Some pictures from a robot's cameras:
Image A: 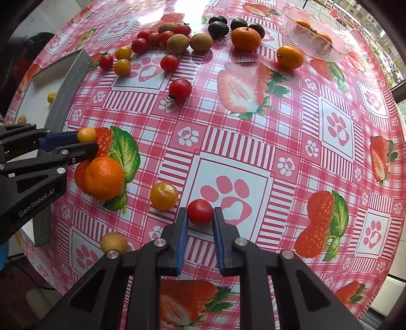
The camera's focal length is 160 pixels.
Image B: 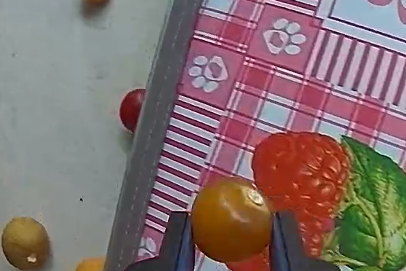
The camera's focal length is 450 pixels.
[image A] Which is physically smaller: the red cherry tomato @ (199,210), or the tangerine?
The red cherry tomato.
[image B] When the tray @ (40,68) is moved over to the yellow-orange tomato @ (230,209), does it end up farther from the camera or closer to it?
Closer.
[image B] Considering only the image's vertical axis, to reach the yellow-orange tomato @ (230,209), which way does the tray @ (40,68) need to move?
Down.
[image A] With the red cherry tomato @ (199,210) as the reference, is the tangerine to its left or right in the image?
Left.
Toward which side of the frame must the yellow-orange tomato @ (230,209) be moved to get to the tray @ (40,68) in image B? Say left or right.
Left.
